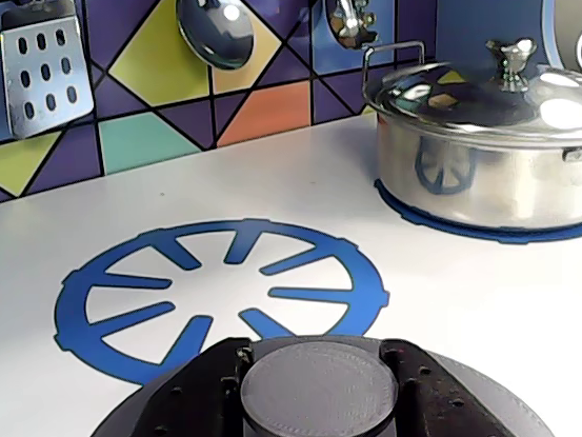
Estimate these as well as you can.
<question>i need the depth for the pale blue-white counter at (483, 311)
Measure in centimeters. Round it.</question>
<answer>around 19 centimeters</answer>
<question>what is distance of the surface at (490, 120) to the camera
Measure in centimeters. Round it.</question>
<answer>around 23 centimeters</answer>
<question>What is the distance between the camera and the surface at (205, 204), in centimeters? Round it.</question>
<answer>around 27 centimeters</answer>
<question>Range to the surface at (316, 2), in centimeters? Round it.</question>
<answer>around 34 centimeters</answer>
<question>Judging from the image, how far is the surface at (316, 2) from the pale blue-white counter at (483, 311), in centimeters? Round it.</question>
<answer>around 20 centimeters</answer>
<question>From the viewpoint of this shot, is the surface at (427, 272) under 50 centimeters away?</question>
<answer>yes</answer>
